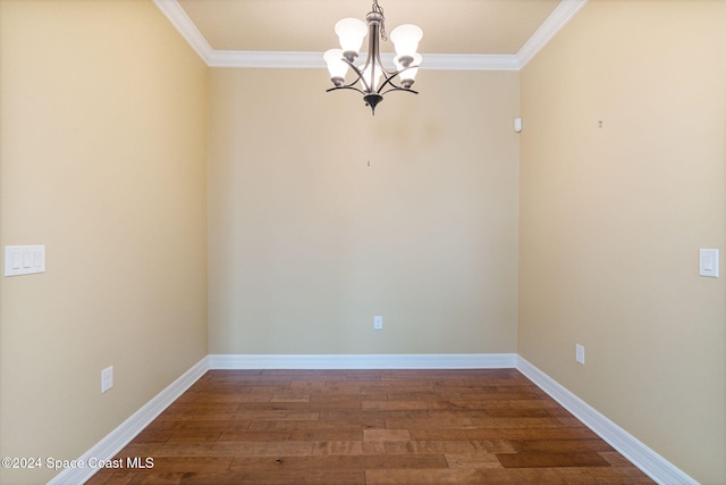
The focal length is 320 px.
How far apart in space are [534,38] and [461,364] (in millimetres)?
2925

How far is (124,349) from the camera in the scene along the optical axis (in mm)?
1917

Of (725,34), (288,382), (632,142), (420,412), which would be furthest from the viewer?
(288,382)

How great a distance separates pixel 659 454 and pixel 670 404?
0.96ft

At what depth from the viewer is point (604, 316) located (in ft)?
6.57

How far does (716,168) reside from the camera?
1392 mm

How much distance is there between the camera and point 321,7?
7.58 feet

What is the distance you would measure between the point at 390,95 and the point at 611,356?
263 cm

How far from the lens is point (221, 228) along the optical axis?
300 centimetres

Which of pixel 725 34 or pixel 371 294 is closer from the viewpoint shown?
pixel 725 34

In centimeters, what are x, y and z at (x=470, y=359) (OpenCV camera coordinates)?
(103, 112, 306)

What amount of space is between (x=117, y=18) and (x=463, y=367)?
3626 mm

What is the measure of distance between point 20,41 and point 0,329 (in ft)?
3.83

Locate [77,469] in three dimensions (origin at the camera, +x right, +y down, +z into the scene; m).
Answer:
(-1.42, 1.13, 1.59)

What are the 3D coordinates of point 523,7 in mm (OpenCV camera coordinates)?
(1166, -1706, 2324)

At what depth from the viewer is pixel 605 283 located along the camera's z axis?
2.00m

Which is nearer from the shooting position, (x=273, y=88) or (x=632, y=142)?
(x=632, y=142)

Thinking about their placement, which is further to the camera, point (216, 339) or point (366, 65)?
point (216, 339)

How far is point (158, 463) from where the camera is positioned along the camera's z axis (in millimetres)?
1767

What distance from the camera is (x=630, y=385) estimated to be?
1.82m

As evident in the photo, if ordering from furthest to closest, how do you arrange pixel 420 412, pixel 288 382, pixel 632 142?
pixel 288 382
pixel 420 412
pixel 632 142

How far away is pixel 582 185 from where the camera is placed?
7.17ft

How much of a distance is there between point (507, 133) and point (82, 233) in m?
3.29
